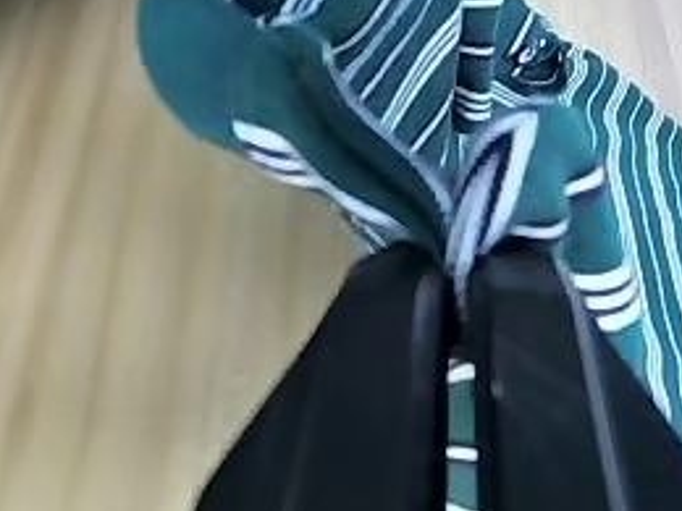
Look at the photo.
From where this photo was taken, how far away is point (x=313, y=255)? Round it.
I'd say 25 centimeters.
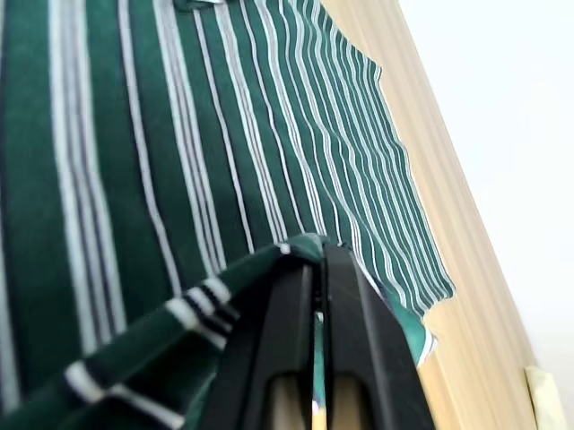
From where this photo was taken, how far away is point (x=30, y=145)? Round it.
I'd say 8 centimeters.
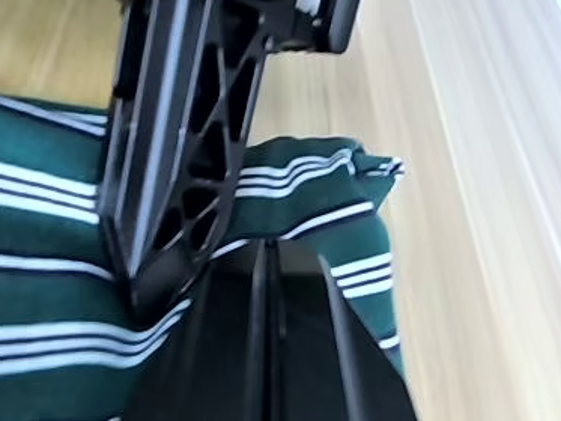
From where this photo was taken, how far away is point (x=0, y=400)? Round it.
I'd say 9 centimeters.
